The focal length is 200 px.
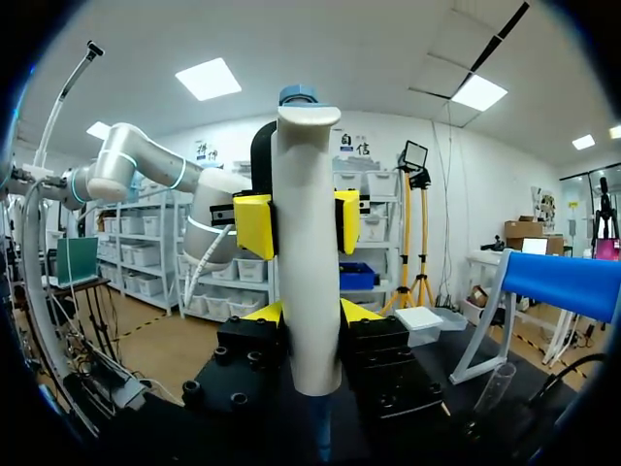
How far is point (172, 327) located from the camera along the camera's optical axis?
63.13 inches

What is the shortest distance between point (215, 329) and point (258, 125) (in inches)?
99.80

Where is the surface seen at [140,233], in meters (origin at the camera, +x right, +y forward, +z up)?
(-2.458, 2.107, -0.086)

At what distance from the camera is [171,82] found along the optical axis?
139.2cm

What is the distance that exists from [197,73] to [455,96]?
9.376 feet

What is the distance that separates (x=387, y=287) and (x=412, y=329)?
1473mm

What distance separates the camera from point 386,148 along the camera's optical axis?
2326mm

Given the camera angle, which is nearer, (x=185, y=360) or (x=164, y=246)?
(x=185, y=360)

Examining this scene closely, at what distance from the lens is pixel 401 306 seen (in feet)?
5.542

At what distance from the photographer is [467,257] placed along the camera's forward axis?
1.959 metres

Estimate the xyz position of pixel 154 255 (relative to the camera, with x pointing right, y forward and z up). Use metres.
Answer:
(-2.238, 2.206, -0.398)

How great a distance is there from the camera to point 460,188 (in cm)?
225.0

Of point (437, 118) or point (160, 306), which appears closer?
point (160, 306)

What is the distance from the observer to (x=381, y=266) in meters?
2.278

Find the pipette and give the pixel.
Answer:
(306, 194)

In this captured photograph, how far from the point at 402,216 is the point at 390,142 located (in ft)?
3.847

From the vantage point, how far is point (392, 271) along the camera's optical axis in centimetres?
208.6

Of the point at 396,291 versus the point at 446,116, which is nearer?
the point at 396,291
